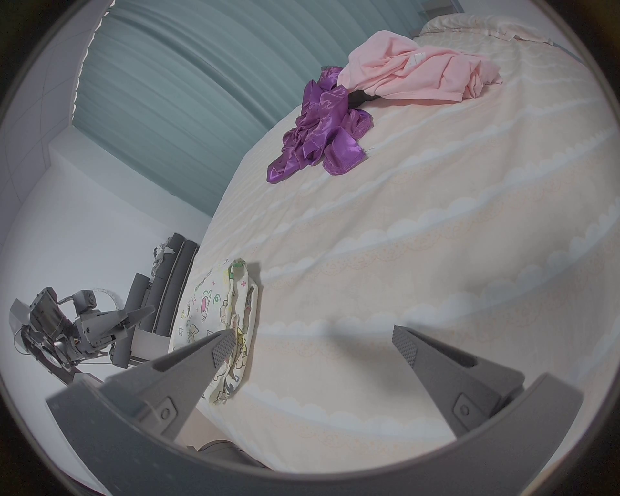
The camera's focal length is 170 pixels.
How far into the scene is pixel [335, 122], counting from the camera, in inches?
10.7

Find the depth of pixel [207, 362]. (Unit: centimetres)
6.1

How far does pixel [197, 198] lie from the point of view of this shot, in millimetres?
1887

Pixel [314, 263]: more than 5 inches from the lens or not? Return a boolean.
True

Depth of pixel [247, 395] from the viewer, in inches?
6.0

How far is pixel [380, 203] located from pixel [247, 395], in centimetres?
26.7

